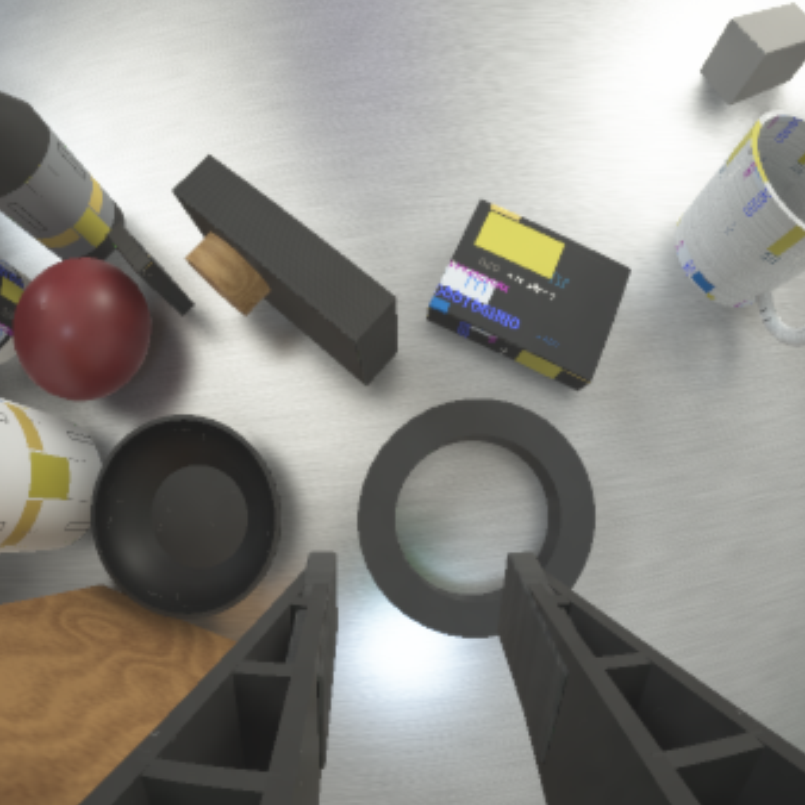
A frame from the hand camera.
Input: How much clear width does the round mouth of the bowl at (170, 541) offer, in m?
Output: 0.09m
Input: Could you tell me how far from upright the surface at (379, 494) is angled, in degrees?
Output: 90 deg
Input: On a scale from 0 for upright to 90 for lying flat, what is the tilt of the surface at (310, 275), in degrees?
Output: 90 deg
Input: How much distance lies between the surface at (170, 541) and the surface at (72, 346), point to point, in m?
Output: 0.11m
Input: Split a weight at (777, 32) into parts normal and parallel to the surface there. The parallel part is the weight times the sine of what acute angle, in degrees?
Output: 0 deg
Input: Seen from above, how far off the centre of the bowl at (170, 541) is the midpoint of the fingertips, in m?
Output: 0.10m
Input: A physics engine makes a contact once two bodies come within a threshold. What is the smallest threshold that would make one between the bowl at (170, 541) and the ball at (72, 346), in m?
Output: 0.02m
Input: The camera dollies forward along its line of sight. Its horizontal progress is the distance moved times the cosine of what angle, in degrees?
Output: 80 deg
